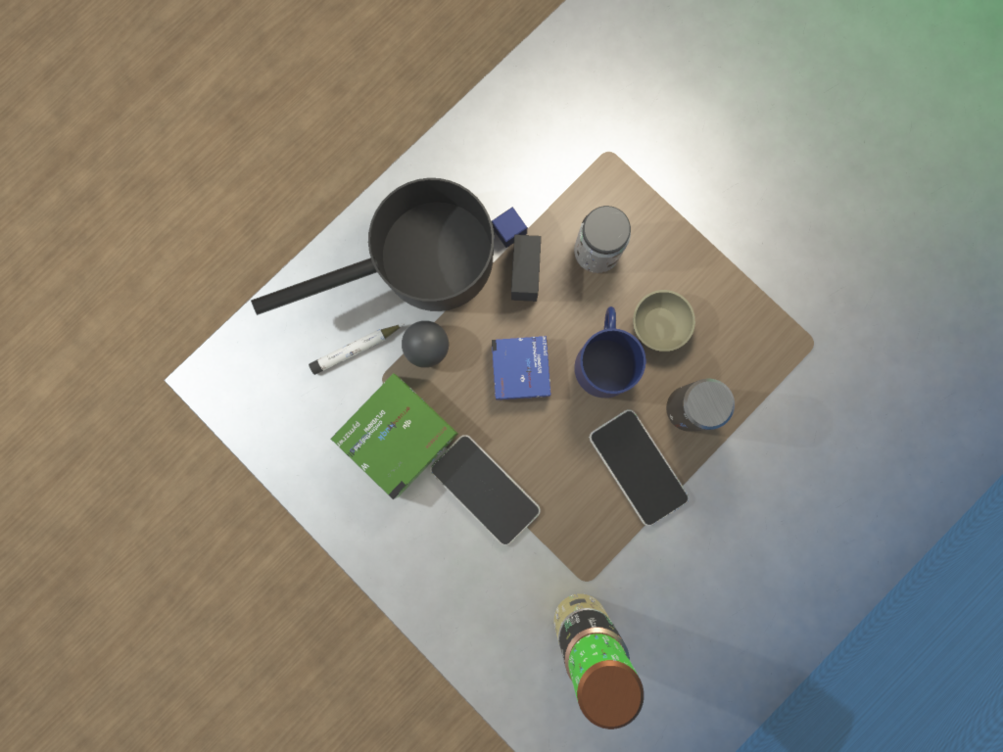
From this vantage point, how far off is the jar at column 602, row 239 in centimetres? Round it. Use a full sentence. Answer: The jar at column 602, row 239 appears at a camera distance of 105cm.
Depth to the phone at column 485, row 490, please. (in centimetres) Round it. Use a full sentence. Answer: The z-distance from the camera to the phone at column 485, row 490 is 113cm.
Distance between the can at column 605, row 681 and the phone at column 485, row 490 please
(in centimetres) Round it. Use a full sentence. Answer: Measured in 3D, the distance from the can at column 605, row 681 to the phone at column 485, row 490 is 39cm.
Please tell me whether the ball at column 425, row 344 or the can at column 605, row 681 is farther from the camera. Use a full sentence. Answer: Between the ball at column 425, row 344 and the can at column 605, row 681, the one lying at greater depth is the ball.
in the picture how much farther away the spot at pixel column 379, row 164 is than the spot at pixel column 468, row 468
(in centimetres) Round it. Use a full sentence. Answer: The spot at pixel column 379, row 164 is more remote from the camera than the spot at pixel column 468, row 468 by 89cm.
